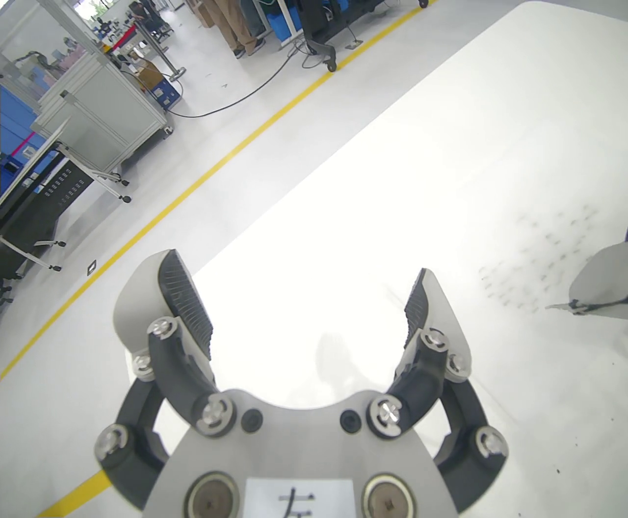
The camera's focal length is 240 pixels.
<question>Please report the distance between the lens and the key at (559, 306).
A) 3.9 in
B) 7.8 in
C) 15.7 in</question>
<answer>B) 7.8 in</answer>
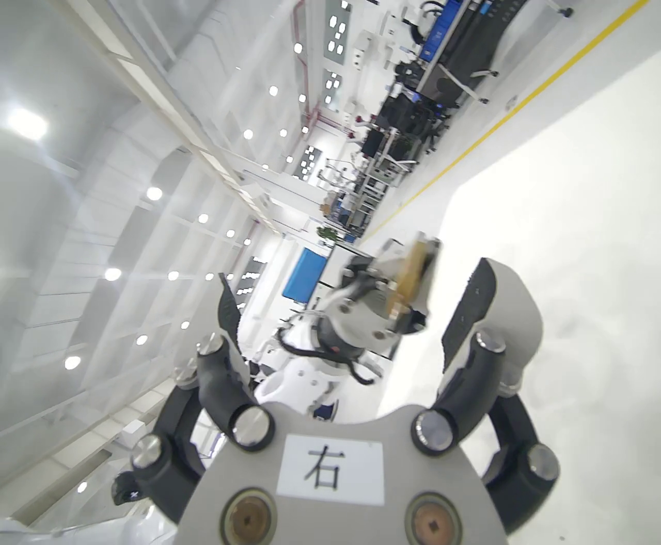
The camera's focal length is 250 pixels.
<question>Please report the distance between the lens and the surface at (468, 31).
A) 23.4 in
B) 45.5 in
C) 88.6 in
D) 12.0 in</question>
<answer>C) 88.6 in</answer>
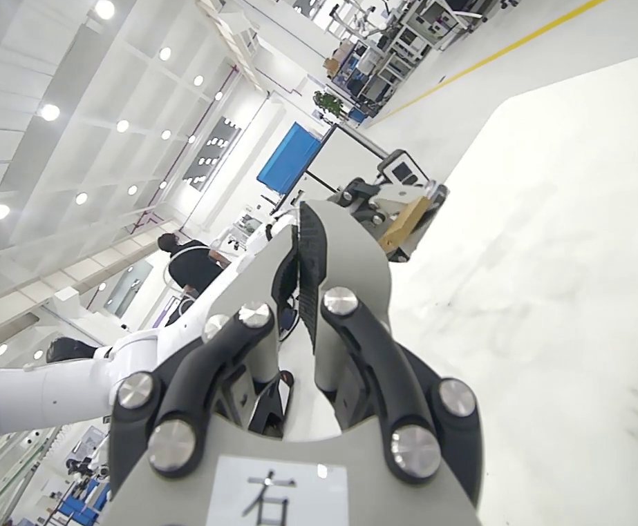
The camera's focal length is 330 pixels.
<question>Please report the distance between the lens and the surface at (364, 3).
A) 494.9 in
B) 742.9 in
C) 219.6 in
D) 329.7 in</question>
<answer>C) 219.6 in</answer>
